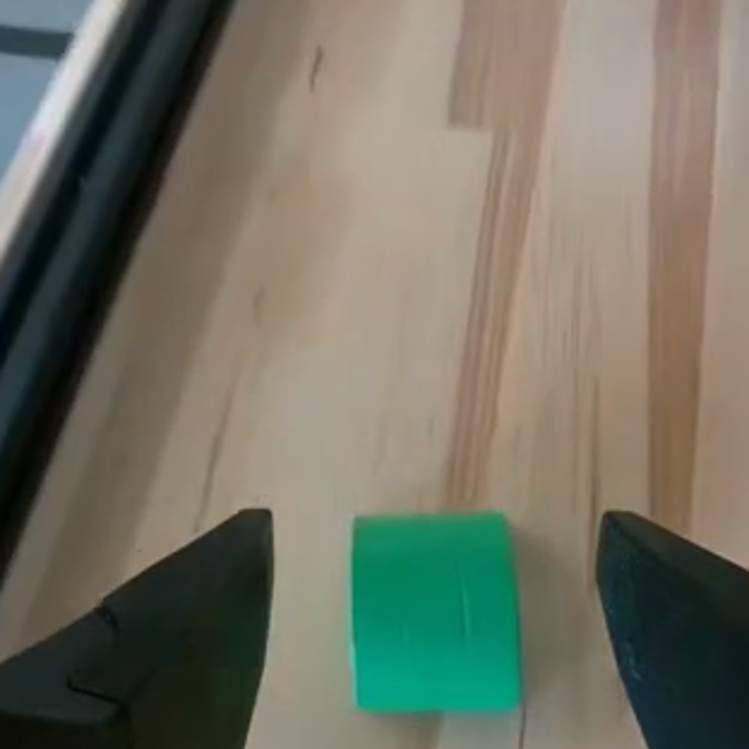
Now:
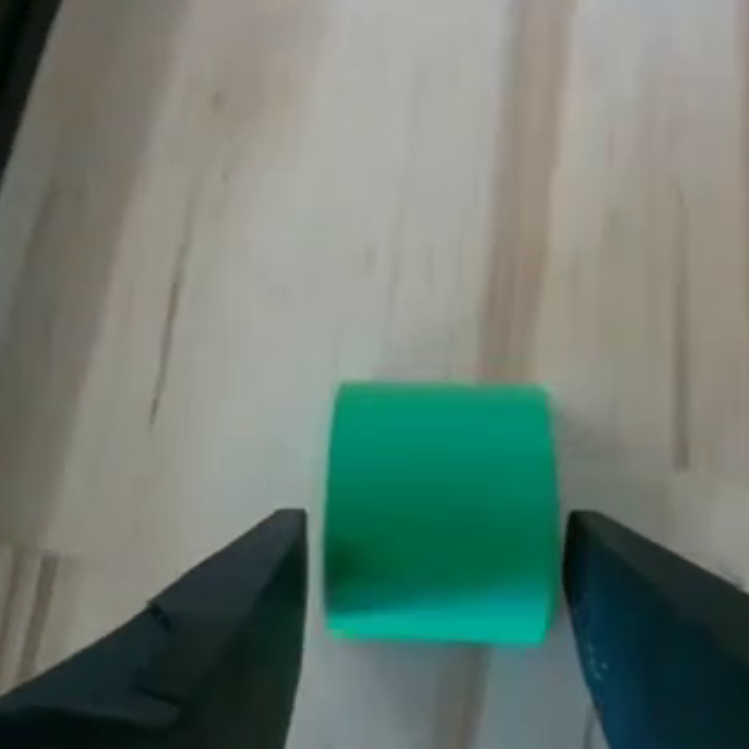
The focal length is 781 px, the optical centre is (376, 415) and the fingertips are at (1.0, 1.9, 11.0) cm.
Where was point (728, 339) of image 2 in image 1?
[631, 493]
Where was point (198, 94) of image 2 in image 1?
[243, 294]
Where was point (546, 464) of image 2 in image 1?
[509, 573]
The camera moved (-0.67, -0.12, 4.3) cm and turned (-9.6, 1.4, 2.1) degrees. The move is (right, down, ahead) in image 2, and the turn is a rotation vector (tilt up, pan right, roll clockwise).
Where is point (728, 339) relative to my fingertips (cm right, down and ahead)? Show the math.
Match in image 1: (631, 493)
Lens distortion: small
Without the rotation = (631, 493) rotated by (9.6, -1.4, -2.1) degrees = (610, 353)
Disparity in x = 610 - 728 = -118 px
Pixels from centre = 610 - 376 = 234 px
Depth = (focal length * move right - pixels from centre * move ahead) / disparity = (781 * (-0.67) - 234 * 4.3) / (-118) = (-523.27 - 1006.2) / (-118) = -1529.47 / (-118) = 13.0 cm
Right of the camera = (x - centre x) * depth / focal length = (728 - 376) * 13.0 / 781 = 5.9 cm
Down from the camera = (y - centre y) * depth / focal length = (339 - 415) * 13.0 / 781 = -1.3 cm
Offset = (right, down, depth) - fingertips = (5.9, -1.3, 13.0) - (1.0, 1.9, 11.0) = (4.9, -3.2, 2.0) cm
Between the fingers? no
